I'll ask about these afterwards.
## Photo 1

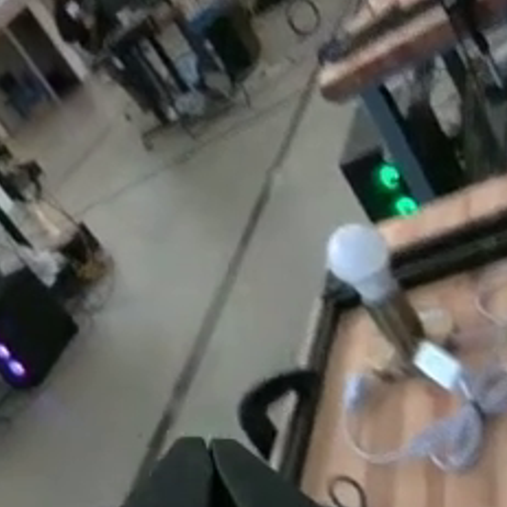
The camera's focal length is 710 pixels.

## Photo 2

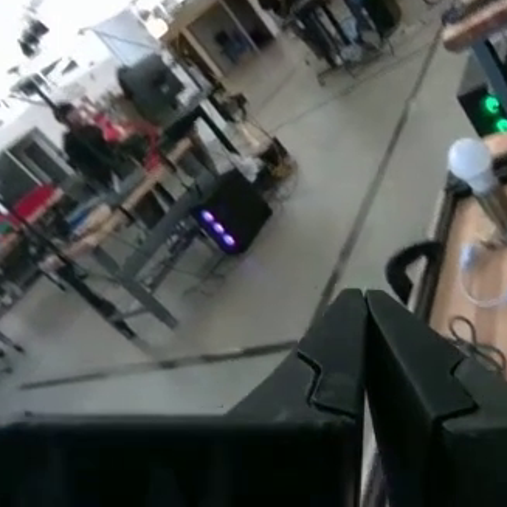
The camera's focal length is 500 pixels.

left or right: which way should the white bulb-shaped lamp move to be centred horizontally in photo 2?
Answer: left
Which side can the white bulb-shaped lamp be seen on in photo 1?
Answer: right
